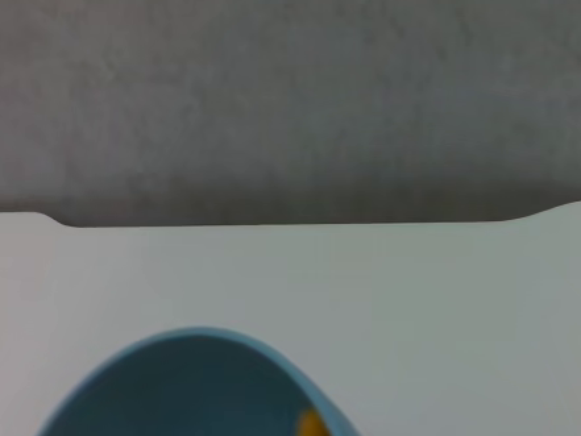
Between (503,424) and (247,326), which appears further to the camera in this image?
(247,326)

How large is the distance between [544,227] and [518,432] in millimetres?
161

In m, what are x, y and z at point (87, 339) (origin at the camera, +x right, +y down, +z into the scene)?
(-0.120, 0.072, 0.471)

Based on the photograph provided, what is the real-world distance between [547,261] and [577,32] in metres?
0.125

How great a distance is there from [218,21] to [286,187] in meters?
0.121

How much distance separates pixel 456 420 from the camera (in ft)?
1.176

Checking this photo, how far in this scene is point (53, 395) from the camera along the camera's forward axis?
0.431 meters

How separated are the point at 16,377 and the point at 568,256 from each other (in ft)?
1.039

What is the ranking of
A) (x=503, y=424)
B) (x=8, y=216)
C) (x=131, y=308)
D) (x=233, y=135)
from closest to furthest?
(x=503, y=424), (x=131, y=308), (x=233, y=135), (x=8, y=216)

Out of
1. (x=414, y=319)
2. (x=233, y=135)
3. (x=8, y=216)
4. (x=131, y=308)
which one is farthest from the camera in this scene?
(x=8, y=216)

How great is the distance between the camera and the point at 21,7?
0.545 metres

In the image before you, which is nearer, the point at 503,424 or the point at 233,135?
the point at 503,424

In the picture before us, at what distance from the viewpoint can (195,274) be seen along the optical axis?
50.7 centimetres

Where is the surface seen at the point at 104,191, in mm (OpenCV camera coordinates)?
(-142, -20, 612)

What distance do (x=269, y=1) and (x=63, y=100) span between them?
18.2 centimetres

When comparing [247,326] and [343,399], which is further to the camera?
[247,326]

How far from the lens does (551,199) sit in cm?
49.6

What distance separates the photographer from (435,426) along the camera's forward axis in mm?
359

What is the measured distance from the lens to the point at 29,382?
44.6cm

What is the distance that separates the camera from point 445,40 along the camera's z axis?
0.460m

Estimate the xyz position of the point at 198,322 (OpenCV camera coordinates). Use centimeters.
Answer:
(-5.4, 6.1, 46.3)

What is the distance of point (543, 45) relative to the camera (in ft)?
1.458

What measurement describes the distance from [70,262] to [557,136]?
32.9 centimetres
